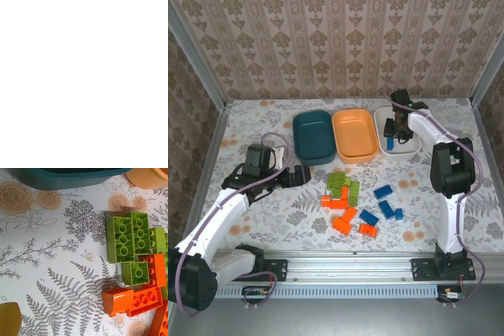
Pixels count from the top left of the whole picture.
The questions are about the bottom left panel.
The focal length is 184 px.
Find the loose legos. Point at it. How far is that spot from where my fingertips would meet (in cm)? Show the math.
Where the fingertips would meet: at (111, 309), depth ≈ 9.4 cm
Loose legos: at (144, 270), depth ≈ 27.0 cm
Forward = object depth - fingertip depth = 27.0 - 9.4 = 17.6 cm
Right of the fingertips ≈ 5.2 cm
Down from the fingertips ≈ 0.7 cm
Straight-line distance = √(forward² + right² + down²) = √(17.6² + 5.2² + 0.7²) = 18.4 cm
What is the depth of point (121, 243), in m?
0.251
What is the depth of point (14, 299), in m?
0.199
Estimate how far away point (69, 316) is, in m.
0.225
